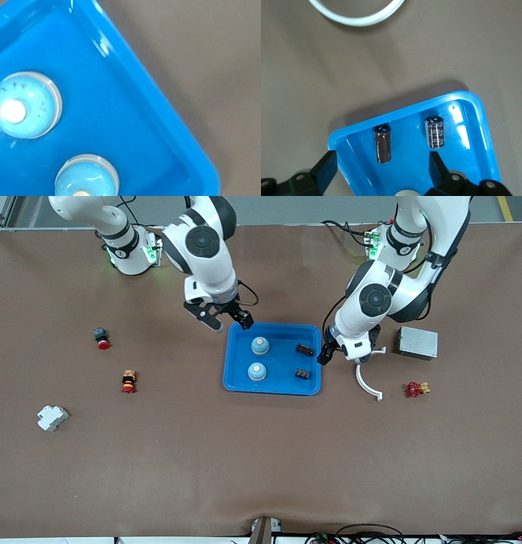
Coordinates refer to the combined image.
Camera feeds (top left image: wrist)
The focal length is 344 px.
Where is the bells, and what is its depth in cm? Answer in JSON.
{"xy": [26, 105], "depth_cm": 30.2}
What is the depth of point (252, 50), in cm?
32.9
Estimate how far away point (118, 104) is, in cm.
33.8
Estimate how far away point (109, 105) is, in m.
0.339
